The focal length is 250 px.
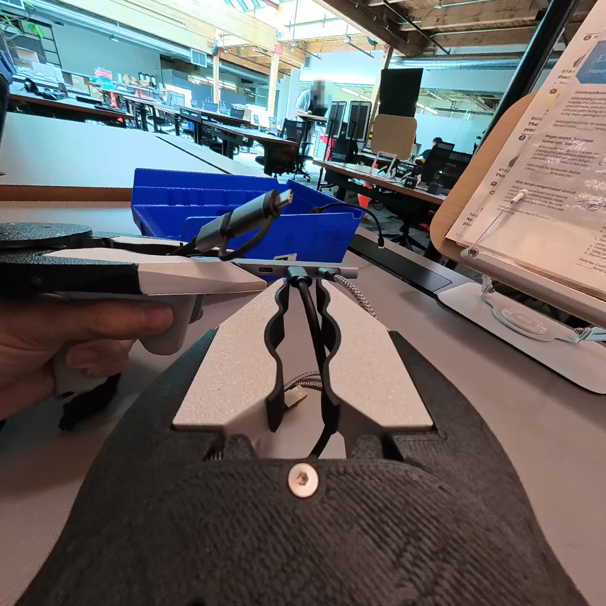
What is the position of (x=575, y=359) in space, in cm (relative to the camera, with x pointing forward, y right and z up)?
(35.0, 37.5, -7.8)

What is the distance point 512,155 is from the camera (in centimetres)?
32.7

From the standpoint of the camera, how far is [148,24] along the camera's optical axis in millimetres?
4756

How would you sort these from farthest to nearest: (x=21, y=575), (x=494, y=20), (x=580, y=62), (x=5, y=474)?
1. (x=494, y=20)
2. (x=580, y=62)
3. (x=5, y=474)
4. (x=21, y=575)

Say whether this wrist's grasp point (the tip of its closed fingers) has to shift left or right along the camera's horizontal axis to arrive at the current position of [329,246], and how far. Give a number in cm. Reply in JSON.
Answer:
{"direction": "right", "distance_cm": 4.3}

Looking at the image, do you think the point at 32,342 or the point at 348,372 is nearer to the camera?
the point at 348,372

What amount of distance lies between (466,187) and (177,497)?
442mm

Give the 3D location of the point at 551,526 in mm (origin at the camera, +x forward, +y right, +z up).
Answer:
(177, 172, -156)

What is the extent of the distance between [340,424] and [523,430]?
27.3 cm

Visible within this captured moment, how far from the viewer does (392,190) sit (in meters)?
1.82

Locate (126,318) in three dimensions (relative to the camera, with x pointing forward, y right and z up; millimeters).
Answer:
(125, -87, -8)

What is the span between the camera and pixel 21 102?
1819 mm

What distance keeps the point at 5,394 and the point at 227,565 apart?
6.92 inches

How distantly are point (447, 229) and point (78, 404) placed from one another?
43.7 centimetres

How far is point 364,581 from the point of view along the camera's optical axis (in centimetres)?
3.8

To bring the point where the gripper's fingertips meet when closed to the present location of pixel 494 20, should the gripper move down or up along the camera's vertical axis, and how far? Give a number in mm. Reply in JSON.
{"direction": "up", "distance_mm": 5185}

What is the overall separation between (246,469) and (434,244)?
39.4 centimetres

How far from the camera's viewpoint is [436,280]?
0.50 meters

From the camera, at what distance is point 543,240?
29.2 centimetres

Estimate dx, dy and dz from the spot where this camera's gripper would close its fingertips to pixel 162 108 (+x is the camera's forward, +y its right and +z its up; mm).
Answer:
(4004, -2304, 3167)

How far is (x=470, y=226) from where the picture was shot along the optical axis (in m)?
0.34

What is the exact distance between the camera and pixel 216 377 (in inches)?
2.96

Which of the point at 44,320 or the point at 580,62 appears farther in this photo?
the point at 580,62

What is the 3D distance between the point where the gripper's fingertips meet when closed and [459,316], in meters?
0.35

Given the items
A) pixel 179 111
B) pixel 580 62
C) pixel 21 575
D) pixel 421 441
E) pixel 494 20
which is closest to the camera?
pixel 421 441

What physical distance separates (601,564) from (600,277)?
0.25 m

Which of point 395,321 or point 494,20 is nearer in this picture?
point 395,321
